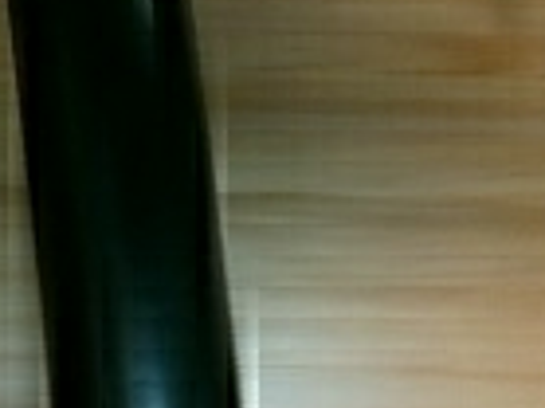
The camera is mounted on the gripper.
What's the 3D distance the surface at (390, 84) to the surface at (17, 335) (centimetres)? 7.8cm.
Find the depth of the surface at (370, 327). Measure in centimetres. 21.0cm.
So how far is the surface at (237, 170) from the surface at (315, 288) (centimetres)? 2.4cm.
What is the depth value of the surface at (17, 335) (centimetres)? 19.8cm.
